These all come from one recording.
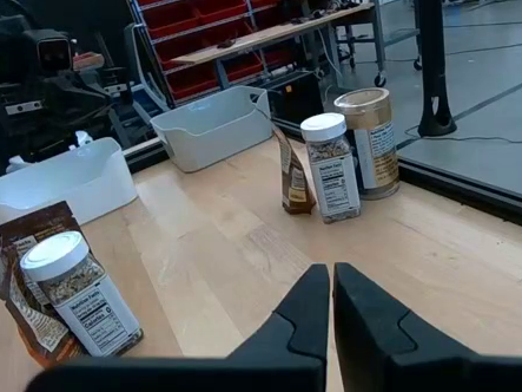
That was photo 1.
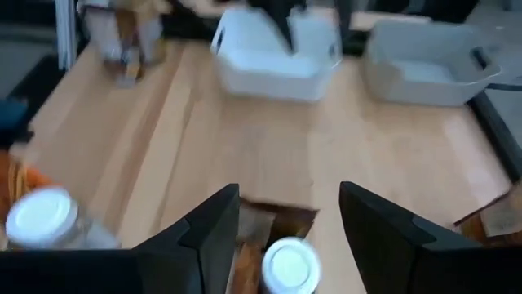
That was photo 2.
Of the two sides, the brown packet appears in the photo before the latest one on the left.
